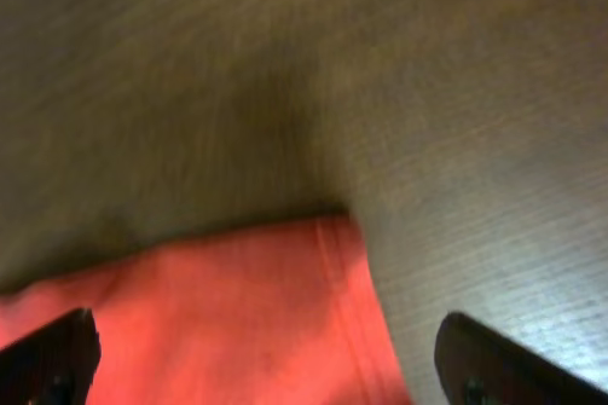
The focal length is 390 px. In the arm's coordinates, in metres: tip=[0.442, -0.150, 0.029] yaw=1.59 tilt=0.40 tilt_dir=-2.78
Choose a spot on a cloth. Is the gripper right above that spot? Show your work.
Cloth: at (237, 313)
Spot straight below the gripper: (284, 280)
Error right in the image ≈ -0.017 m
Error up in the image ≈ -0.013 m
Image right, in the arm's axes = (cos(yaw), sin(yaw)) = (cos(1.59), sin(1.59)) = (-0.019, 1.000)
Image up, in the arm's axes = (-sin(yaw), cos(yaw)) = (-1.000, -0.019)
Move = error right × image right + error up × image up = -0.017 × (-0.019, 1.000) + (-0.013) × (-1.000, -0.019) = (0.013, -0.017) m
Goal = tip + move = (0.442, -0.150) + (0.013, -0.017) = (0.455, -0.167) m
Length of the move = √(0.013² + (-0.017)²) = 0.021 m
Lined up (within 0.02 m)? 0.021 ≥ 0.02, so no
